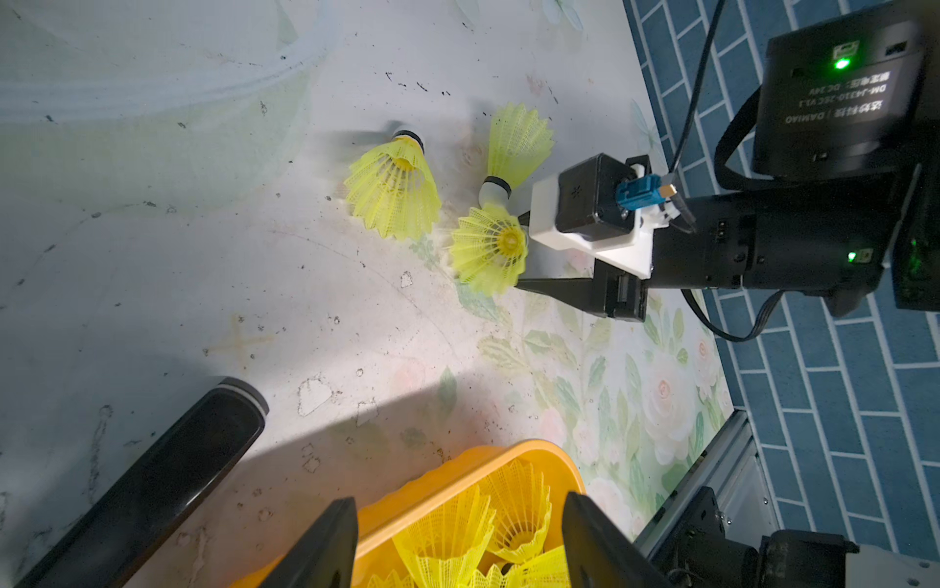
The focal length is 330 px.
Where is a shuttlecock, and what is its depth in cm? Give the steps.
Position in the image: (393, 199)
Edge pixels: (350, 202), (432, 177)
Size in the image = sqrt((432 - 350)^2 + (202 - 177)^2) = 86 px
Real size: about 5.9 cm
Depth = focal length * real size / size in the image = 330 * 5.9 / 86 = 22.6 cm
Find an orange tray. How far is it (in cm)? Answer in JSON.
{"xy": [563, 472], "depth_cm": 22.3}
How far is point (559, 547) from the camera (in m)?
0.212
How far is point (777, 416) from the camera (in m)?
0.545
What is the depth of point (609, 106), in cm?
47.4
